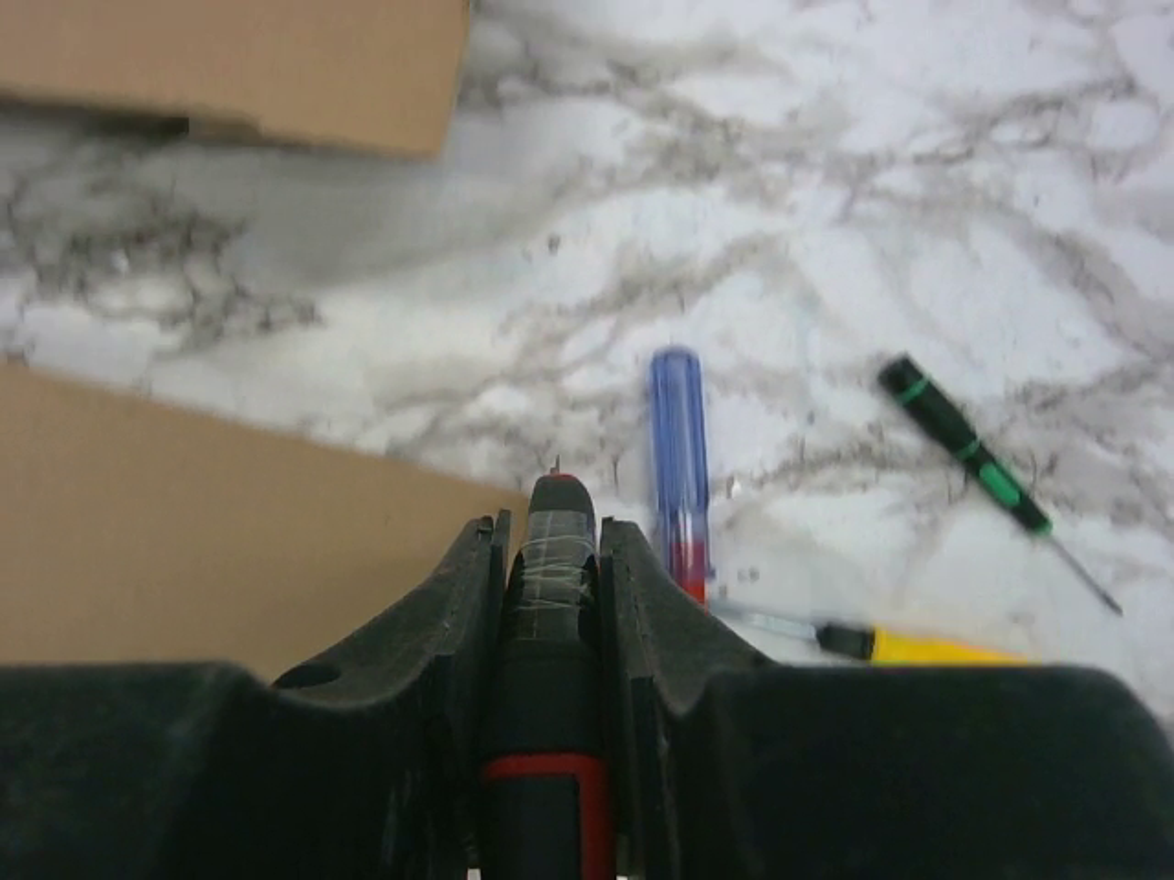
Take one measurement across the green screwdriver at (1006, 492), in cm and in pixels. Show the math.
True size ≈ 15.1 cm
Edges: (889, 363), (1117, 614)
Size in pixels = √((1117 - 889)² + (614 - 363)²) = 339 px
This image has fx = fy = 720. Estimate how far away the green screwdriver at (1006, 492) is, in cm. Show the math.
Distance = focal length × true size / size in pixels = 720 × 15.1 / 339 = 32.1 cm
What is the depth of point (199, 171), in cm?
31.3
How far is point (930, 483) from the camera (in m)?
0.317
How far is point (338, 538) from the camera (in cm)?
23.5
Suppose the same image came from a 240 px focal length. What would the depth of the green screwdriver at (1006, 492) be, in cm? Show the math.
Distance = focal length × true size / size in pixels = 240 × 15.1 / 339 = 10.7 cm
